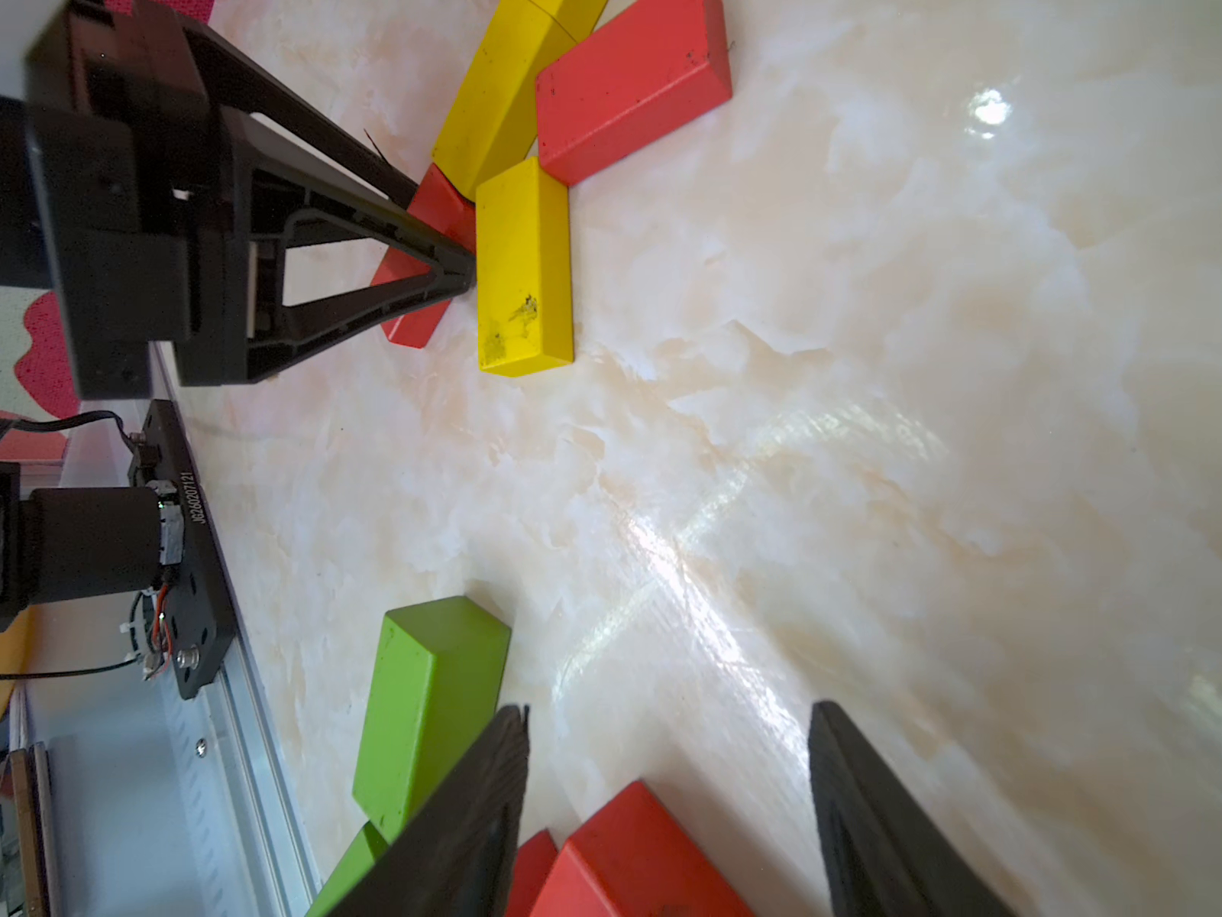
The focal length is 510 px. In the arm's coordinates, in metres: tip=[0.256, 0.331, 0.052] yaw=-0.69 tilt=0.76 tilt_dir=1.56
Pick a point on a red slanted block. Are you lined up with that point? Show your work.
Red slanted block: pixel (630, 867)
Spot straight below the gripper: (750, 671)
Error right in the picture ≈ -0.023 m
Error up in the picture ≈ -0.041 m
Picture right, in the arm's axes = (cos(yaw), sin(yaw)) = (cos(-0.69), sin(-0.69)) = (0.771, -0.637)
Picture up, in the arm's axes = (-sin(yaw), cos(yaw)) = (0.637, 0.771)
Move = error right × picture right + error up × picture up = -0.023 × (0.771, -0.637) + (-0.041) × (0.637, 0.771) = (-0.044, -0.017) m
Goal = tip + move = (0.256, 0.331) + (-0.044, -0.017) = (0.212, 0.314) m
Distance to move = √((-0.044)² + (-0.017)²) = 0.047 m
Lined up (within 0.02 m)? 0.047 ≥ 0.02, so no
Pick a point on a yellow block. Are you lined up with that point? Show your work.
Yellow block: pixel (523, 265)
Spot straight below the gripper: (750, 671)
Error right in the picture ≈ -0.067 m
Error up in the picture ≈ 0.108 m
Picture right, in the arm's axes = (cos(yaw), sin(yaw)) = (cos(-0.69), sin(-0.69)) = (0.771, -0.637)
Picture up, in the arm's axes = (-sin(yaw), cos(yaw)) = (0.637, 0.771)
Move = error right × picture right + error up × picture up = -0.067 × (0.771, -0.637) + 0.108 × (0.637, 0.771) = (0.017, 0.126) m
Goal = tip + move = (0.256, 0.331) + (0.017, 0.126) = (0.273, 0.457) m
Distance to move = √(0.017² + 0.126²) = 0.127 m
Lined up (within 0.02 m)? 0.127 ≥ 0.02, so no
